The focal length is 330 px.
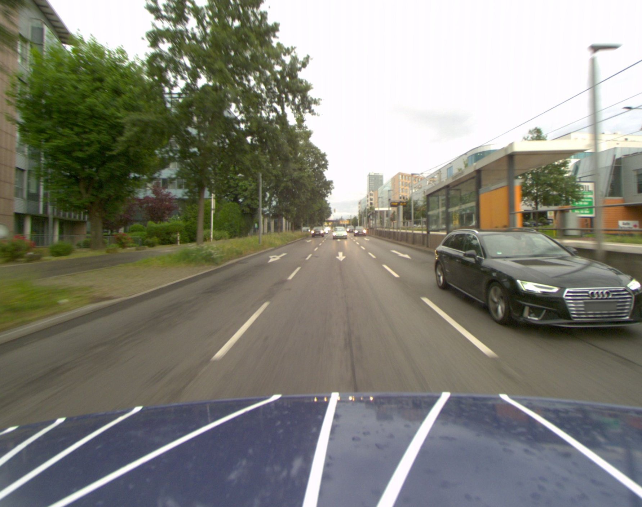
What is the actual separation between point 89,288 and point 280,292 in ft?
17.0

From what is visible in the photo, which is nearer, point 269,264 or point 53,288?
point 53,288

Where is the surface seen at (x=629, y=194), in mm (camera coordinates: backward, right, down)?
(-42157, 42097, -7988)

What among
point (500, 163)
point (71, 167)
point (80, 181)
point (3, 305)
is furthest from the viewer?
point (80, 181)

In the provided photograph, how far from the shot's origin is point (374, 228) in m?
49.6

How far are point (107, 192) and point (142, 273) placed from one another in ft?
34.5

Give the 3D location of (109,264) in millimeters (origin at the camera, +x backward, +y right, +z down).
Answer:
(-13924, -8602, 416)

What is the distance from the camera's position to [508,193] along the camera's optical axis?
10.0m

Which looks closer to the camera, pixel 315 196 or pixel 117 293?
pixel 117 293

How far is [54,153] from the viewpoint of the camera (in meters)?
17.3

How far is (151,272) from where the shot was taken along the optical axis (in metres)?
12.1

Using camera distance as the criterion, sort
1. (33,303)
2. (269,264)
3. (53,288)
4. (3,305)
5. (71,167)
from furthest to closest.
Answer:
(71,167), (269,264), (53,288), (33,303), (3,305)

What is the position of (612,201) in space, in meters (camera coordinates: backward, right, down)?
(-42.72, 40.11, -7.05)

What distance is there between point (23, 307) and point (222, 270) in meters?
7.11

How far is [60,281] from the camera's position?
1002 cm

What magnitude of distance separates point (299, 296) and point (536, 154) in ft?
26.7

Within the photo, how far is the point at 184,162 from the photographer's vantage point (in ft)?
51.7

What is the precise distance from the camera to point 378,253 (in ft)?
60.9

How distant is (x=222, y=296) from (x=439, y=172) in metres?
31.5

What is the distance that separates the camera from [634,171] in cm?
4140

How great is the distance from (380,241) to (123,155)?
70.5 feet

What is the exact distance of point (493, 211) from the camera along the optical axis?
11.0 m

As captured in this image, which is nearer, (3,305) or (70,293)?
(3,305)
